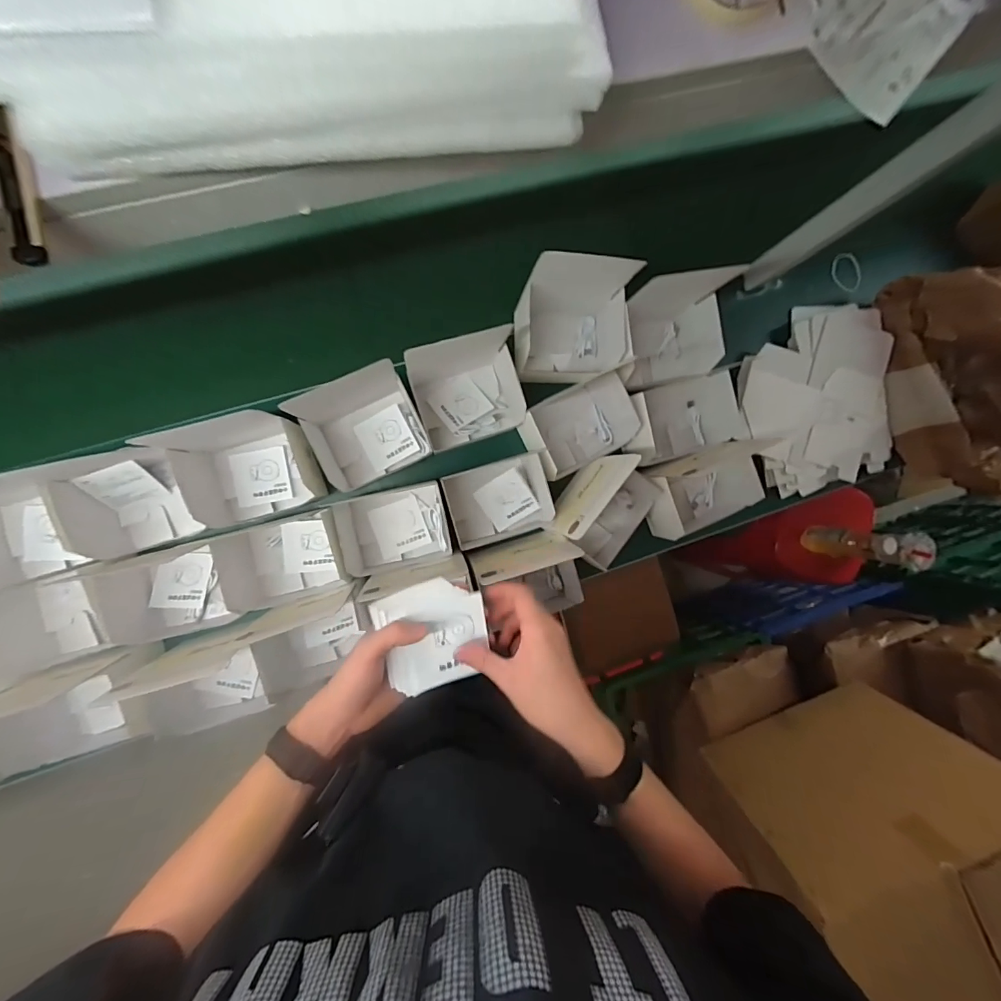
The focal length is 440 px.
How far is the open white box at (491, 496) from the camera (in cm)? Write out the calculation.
Edge pixels: (449, 516), (549, 487)
Actual size: about 17.3 cm
Apparent size = sqrt((549 - 449)^2 + (516 - 487)^2) = 104 px
Depth = focal length * actual size / apparent size = 440 * 17.3 / 104 = 73.2 cm
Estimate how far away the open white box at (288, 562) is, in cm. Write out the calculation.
Edge pixels: (218, 579), (338, 543)
Actual size: about 18.5 cm
Apparent size = sqrt((338 - 218)^2 + (579 - 543)^2) = 125 px
Depth = focal length * actual size / apparent size = 440 * 18.5 / 125 = 65.1 cm
